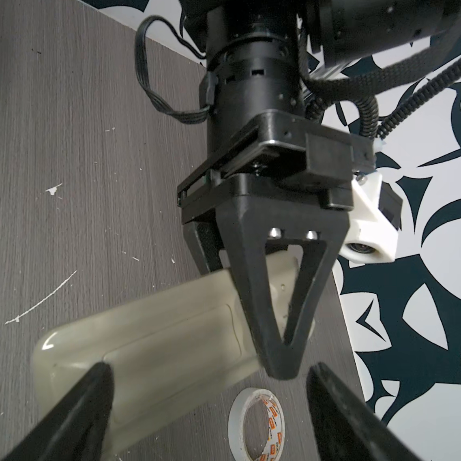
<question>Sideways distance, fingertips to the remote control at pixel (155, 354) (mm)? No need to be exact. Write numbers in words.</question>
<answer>Left twenty-one millimetres.</answer>
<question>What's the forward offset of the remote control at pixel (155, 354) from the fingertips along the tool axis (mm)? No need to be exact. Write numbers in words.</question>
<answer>Twelve millimetres.</answer>
